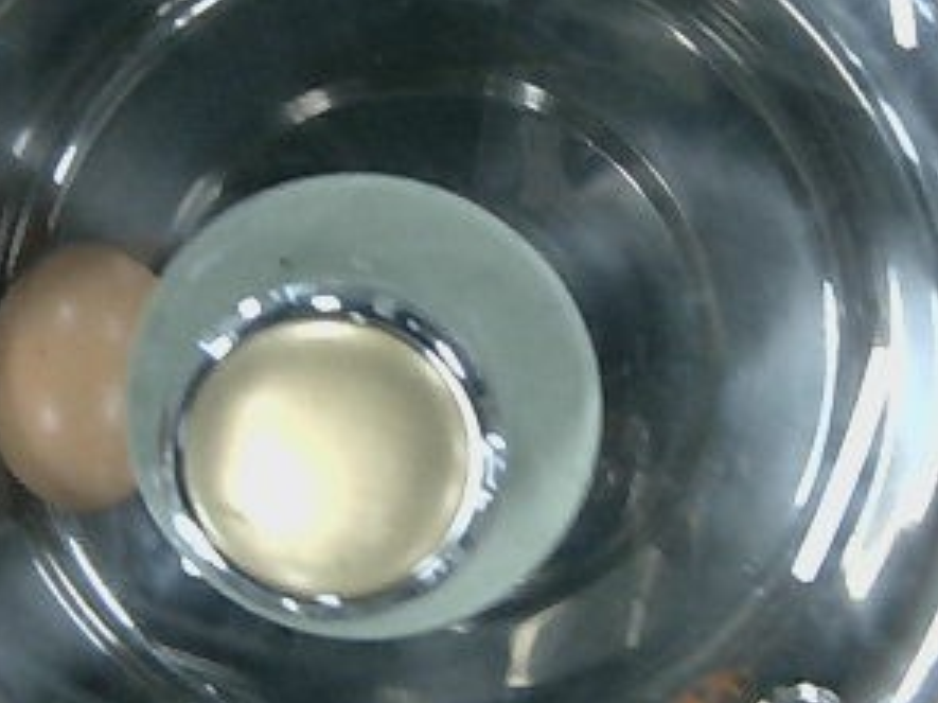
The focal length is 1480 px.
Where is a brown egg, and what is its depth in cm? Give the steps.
Location: (58, 354)
Edge pixels: (49, 501), (77, 244)
Apparent span = √((77 − 49)² + (501 − 244)²) = 259 px
Physical span ≈ 5.6 cm
Distance from the camera = focal length × physical span / apparent span = 1480 × 5.6 / 259 = 32.0 cm
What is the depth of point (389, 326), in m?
0.190
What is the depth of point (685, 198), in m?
0.330
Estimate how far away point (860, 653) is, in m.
0.273
